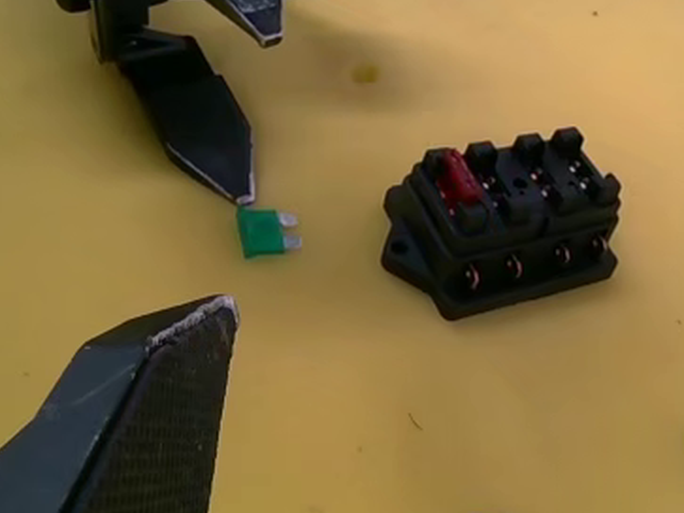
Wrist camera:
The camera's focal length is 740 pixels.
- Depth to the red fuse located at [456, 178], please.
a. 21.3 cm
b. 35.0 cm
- a.
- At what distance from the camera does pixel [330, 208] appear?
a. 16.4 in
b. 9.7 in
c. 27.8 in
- b.
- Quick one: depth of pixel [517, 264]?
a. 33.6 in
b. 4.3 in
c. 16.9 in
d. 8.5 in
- d.
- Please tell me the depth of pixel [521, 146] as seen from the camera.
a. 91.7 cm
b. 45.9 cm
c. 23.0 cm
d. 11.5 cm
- c.
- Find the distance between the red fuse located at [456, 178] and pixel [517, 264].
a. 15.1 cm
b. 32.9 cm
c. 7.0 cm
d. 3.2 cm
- d.
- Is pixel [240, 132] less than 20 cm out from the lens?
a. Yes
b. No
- b.
